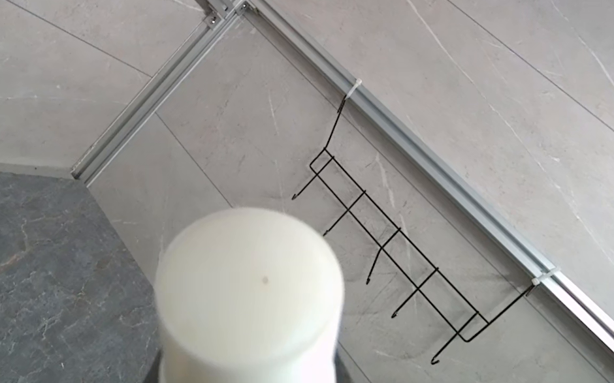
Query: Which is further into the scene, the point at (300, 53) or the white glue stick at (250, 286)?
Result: It's the point at (300, 53).
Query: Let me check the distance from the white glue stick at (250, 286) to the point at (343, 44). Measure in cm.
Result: Best guess: 76.3 cm.
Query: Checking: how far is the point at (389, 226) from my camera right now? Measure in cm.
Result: About 74.8 cm.
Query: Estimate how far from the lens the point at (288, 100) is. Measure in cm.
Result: That's 78.7 cm.
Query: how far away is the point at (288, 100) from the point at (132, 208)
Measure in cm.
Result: My estimate is 36.6 cm.
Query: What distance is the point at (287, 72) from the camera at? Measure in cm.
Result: The depth is 78.9 cm.
